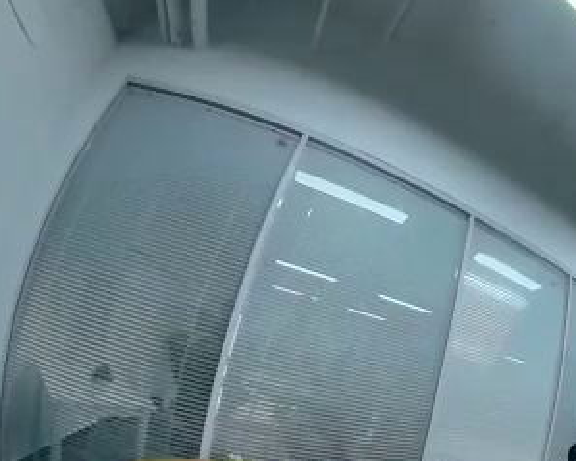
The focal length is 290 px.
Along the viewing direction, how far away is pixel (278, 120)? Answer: approximately 1.70 m
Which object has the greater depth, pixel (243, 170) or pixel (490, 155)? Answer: pixel (490, 155)
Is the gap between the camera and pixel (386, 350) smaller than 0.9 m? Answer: no
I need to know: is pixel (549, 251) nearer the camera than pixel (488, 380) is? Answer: no
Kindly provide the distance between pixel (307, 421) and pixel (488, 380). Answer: approximately 1.13 m
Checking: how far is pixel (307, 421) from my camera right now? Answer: approximately 1.19 m
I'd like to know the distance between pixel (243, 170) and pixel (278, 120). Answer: approximately 0.34 m
